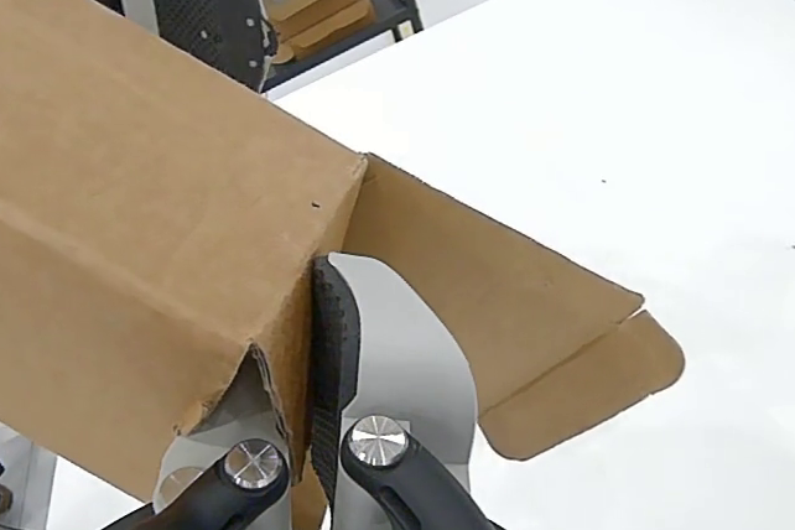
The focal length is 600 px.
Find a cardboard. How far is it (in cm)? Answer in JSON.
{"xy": [29, 198], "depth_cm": 8.1}
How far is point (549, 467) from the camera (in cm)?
27.7
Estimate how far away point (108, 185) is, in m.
0.090
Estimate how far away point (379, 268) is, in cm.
10.8
